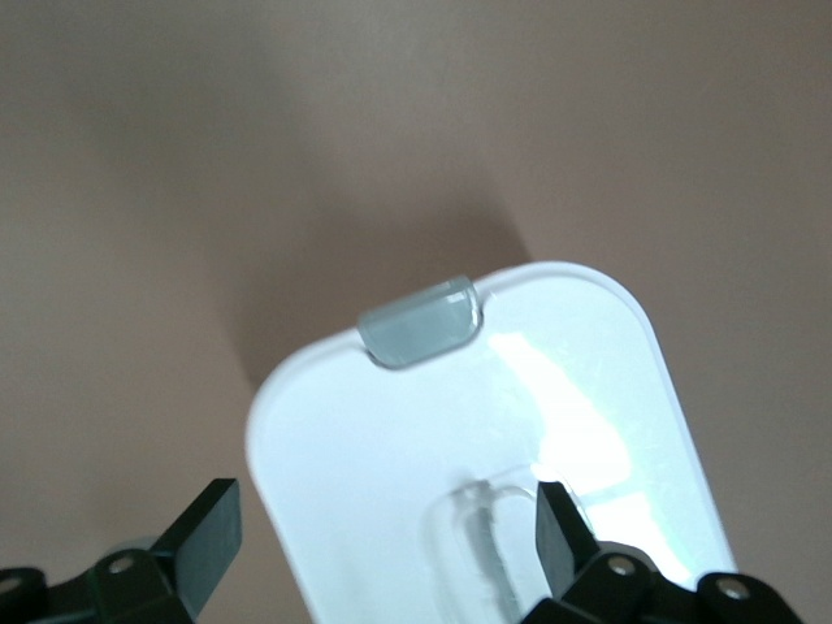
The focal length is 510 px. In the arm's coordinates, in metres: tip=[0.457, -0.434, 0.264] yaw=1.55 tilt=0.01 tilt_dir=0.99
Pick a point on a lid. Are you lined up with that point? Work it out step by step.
Lid: pixel (406, 436)
Where the gripper would land: (400, 411)
Gap right in the image ~ 0.002 m
Gap up in the image ~ -0.015 m
Image right, in the arm's axes = (cos(yaw), sin(yaw)) = (cos(1.55), sin(1.55)) = (0.021, 1.000)
Image up, in the arm's axes = (-sin(yaw), cos(yaw)) = (-1.000, 0.021)
Move = gap right * image right + gap up * image up = 0.002 * (0.021, 1.000) + (-0.015) * (-1.000, 0.021) = (0.015, 0.002) m
New position = tip + move = (0.457, -0.434) + (0.015, 0.002) = (0.472, -0.432) m
Length of the move = sqrt(0.015**2 + 0.002**2) = 0.015 m
Lined up (within 0.02 m)? 0.015 < 0.02, so yes
